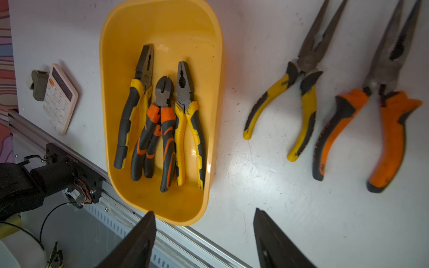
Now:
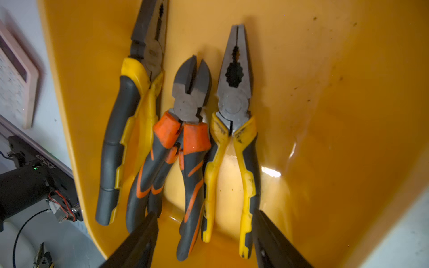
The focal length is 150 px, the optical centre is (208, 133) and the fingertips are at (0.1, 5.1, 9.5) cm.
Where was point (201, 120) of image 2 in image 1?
[169, 106]
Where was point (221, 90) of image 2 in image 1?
[177, 90]
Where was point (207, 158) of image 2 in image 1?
[174, 127]
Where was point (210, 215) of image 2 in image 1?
[181, 165]
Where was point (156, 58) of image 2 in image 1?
[148, 79]
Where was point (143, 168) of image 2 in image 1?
[141, 135]
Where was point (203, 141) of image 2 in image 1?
[170, 114]
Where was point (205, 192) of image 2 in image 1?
[175, 148]
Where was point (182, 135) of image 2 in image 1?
[160, 114]
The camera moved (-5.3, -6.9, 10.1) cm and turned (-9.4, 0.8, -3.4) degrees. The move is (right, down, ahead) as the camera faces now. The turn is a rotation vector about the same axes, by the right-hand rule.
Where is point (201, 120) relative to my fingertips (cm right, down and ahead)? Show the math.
Same point in image 1: (169, 106)
Lens distortion: small
Corrected for the turn = (169, 106) rotated by (9.4, -0.8, 3.4) degrees = (167, 77)
Disparity in y = 77 − 120 = -43 px
Pixels from centre = 77 − 133 = -56 px
Depth = (focal length × move down − pixels from centre × move ahead) / disparity = (150 × (-6.9) − (-56) × 10.1) / (-43) = (-1035 − (-565.6)) / (-43) = -469.4 / (-43) = 10.9 cm
Right of the camera = (x − centre x) × depth / focal length = (201 − 208) × 10.9 / 150 = -0.5 cm
Down from the camera = (y − centre y) × depth / focal length = (120 − 133) × 10.9 / 150 = -0.9 cm
Offset = (right, down, depth) − fingertips = (-0.5, -0.9, 10.9) − (0.1, 5.1, 9.5) = (-0.6, -6.0, 1.4) cm
Between the fingers? no
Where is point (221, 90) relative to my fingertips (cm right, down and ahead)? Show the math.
Same point in image 1: (177, 90)
Lens distortion: small
Corrected for the turn = (177, 90) rotated by (9.4, -0.8, 3.4) degrees = (176, 60)
Disparity in x = 176 − 221 = -45 px
Pixels from centre = 176 − 208 = -32 px
Depth = (focal length × move right − pixels from centre × move ahead) / disparity = (150 × (-5.3) − (-32) × 10.1) / (-45) = (-795 − (-323.2)) / (-45) = -471.8 / (-45) = 10.5 cm
Right of the camera ≈ 0.9 cm
Down from the camera ≈ -2.8 cm
Offset = (right, down, depth) − fingertips = (0.9, -2.8, 10.5) − (0.1, 5.1, 9.5) = (0.8, -7.9, 1.0) cm
Between the fingers? no
